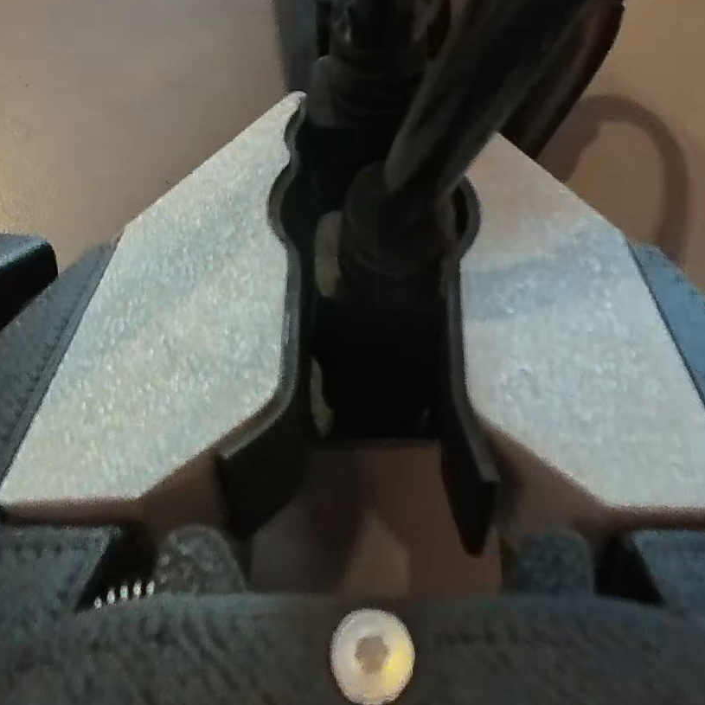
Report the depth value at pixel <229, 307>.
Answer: Roughly 86 mm from the viewpoint.
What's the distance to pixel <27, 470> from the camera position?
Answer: The depth is 73 mm.
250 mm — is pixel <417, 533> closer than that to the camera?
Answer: Yep
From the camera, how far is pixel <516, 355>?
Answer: Its depth is about 80 mm.
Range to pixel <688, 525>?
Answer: Roughly 68 mm from the viewpoint.
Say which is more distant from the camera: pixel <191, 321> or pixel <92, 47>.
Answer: The farther one is pixel <92, 47>.
